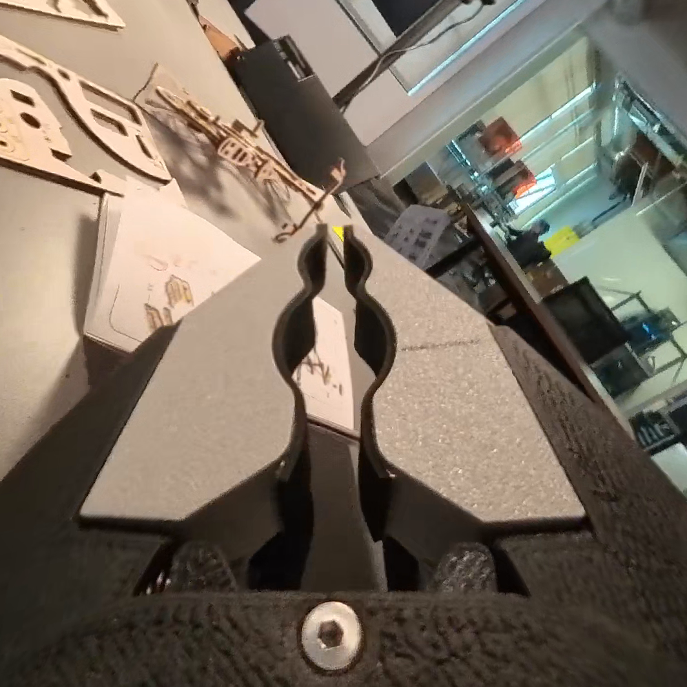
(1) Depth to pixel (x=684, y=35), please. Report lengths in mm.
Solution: 4262 mm
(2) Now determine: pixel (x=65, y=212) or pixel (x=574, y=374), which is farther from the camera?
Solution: pixel (x=574, y=374)
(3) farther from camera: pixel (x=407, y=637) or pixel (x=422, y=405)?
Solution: pixel (x=422, y=405)
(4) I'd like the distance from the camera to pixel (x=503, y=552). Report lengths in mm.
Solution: 65 mm
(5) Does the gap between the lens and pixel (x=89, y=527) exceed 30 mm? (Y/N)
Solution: Y
